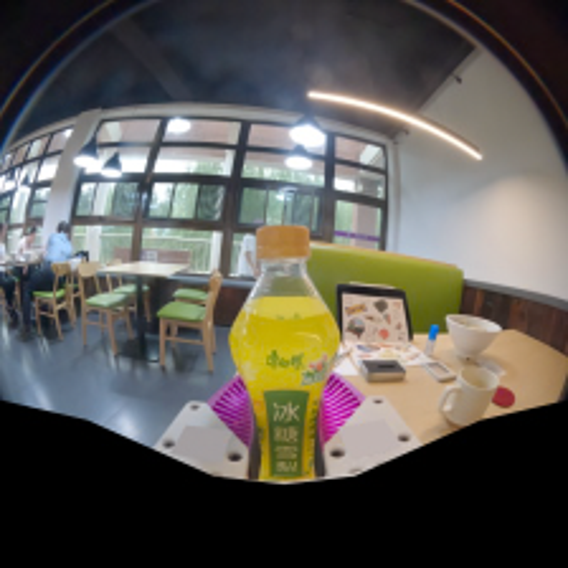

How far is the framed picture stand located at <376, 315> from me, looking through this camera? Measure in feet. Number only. 2.0
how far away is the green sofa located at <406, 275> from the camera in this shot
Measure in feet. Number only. 3.8
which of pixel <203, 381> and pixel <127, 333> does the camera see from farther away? pixel <127, 333>
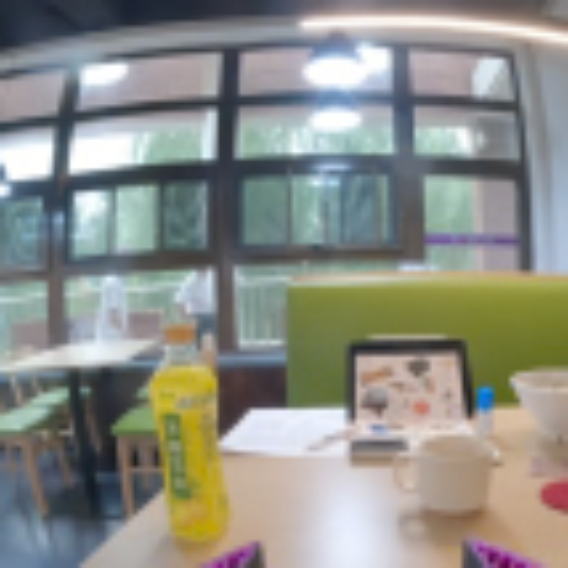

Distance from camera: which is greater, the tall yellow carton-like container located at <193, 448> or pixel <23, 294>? pixel <23, 294>
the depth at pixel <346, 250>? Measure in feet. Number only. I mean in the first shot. 3.9
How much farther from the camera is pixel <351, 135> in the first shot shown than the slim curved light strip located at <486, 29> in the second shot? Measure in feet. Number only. 5.3
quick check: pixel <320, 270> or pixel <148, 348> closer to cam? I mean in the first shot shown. pixel <320, 270>
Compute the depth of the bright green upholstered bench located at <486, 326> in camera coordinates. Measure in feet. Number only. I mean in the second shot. 4.6
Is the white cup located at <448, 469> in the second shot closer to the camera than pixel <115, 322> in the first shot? yes
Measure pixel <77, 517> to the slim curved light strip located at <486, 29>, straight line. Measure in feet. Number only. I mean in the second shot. 9.0
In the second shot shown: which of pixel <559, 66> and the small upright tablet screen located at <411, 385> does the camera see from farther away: pixel <559, 66>
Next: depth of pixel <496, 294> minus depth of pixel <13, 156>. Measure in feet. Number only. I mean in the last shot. -5.9
